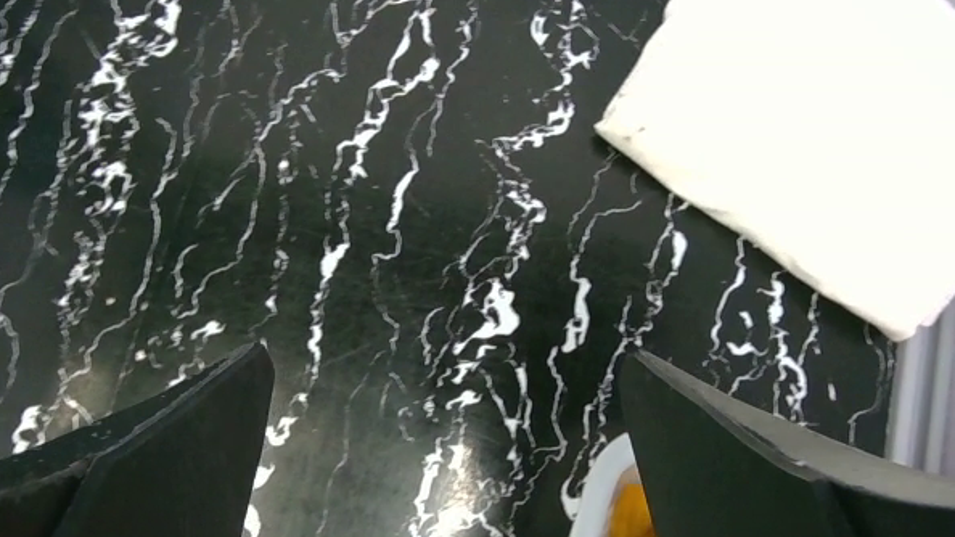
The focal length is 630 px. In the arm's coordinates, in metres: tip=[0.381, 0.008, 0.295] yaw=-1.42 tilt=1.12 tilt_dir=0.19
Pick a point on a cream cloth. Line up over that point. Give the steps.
Cream cloth: at (785, 100)
Spot straight below the gripper: (479, 415)
Gap right in the picture ≈ 0.212 m
Gap up in the picture ≈ 0.204 m
Picture right, in the arm's axes = (cos(yaw), sin(yaw)) = (cos(-1.42), sin(-1.42)) = (0.150, -0.989)
Picture up, in the arm's axes = (-sin(yaw), cos(yaw)) = (0.989, 0.150)
Move = gap right × picture right + gap up × picture up = 0.212 × (0.150, -0.989) + 0.204 × (0.989, 0.150) = (0.234, -0.179) m
Target = tip + move = (0.381, 0.008) + (0.234, -0.179) = (0.615, -0.171) m
Length of the move = √(0.234² + (-0.179)²) = 0.295 m
Lined up to begin with (within 0.02 m)? 0.295 ≥ 0.02, so no
